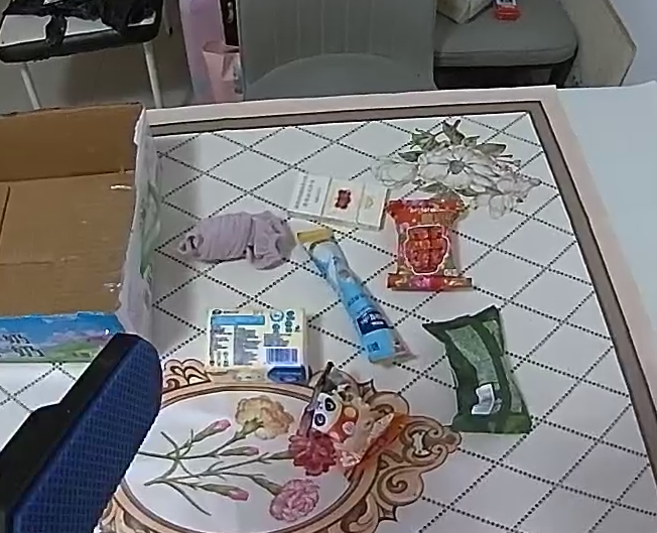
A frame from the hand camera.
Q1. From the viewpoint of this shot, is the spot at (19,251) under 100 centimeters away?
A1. Yes.

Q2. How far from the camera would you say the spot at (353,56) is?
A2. 120 centimeters.

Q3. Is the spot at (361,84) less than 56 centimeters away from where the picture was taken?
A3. No.

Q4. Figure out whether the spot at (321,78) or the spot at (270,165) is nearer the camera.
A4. The spot at (270,165).

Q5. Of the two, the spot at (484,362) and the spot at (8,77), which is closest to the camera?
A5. The spot at (484,362).

